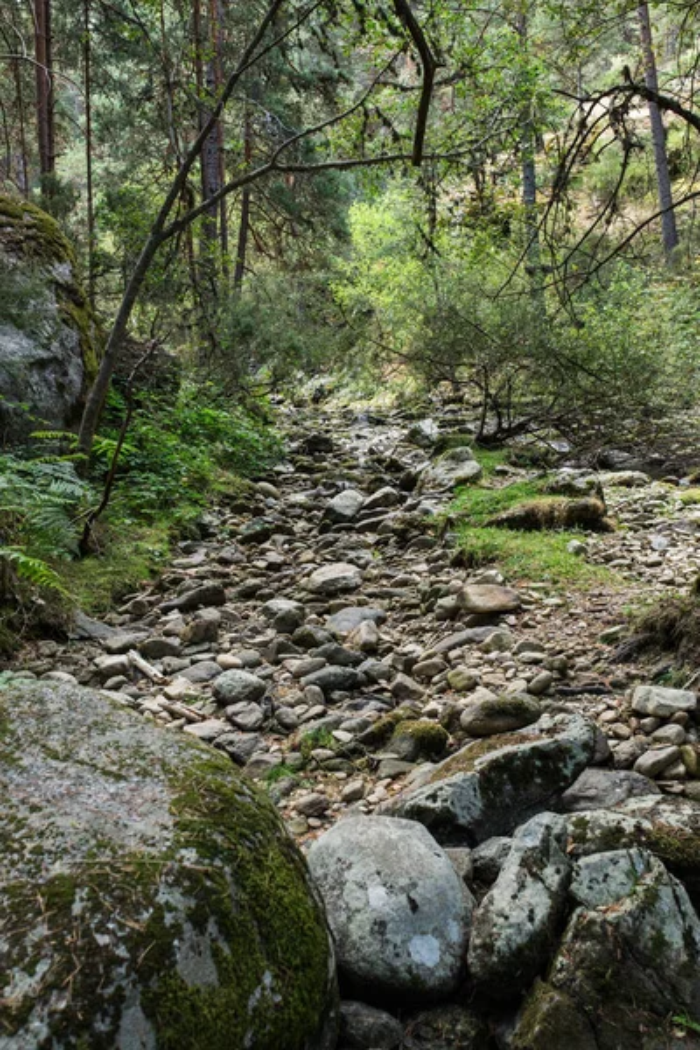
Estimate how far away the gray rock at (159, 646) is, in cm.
466.8
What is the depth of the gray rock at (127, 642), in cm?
470.7
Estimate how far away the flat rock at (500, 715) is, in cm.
334.6
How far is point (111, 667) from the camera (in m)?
4.309
